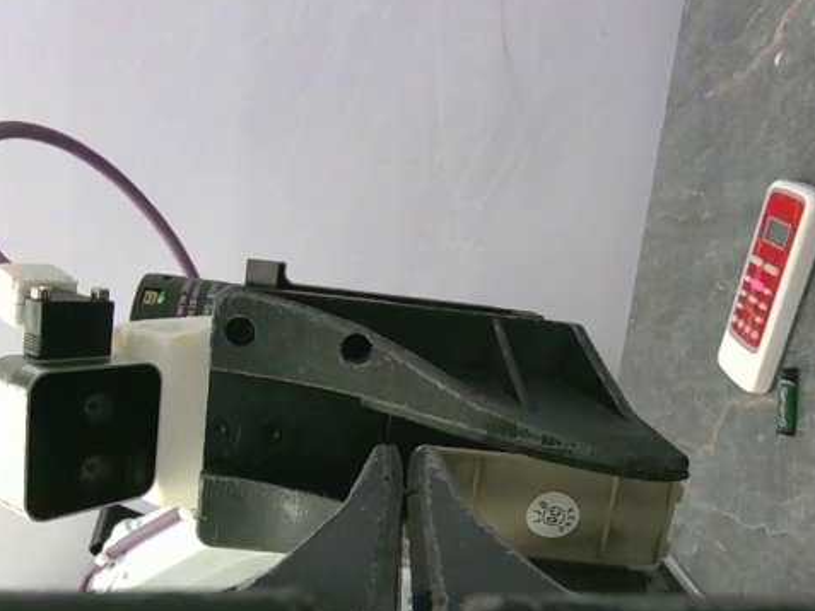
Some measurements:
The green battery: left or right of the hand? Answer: right
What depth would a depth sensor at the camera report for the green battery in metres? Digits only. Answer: 0.458
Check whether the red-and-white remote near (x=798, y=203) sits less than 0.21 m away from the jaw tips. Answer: no
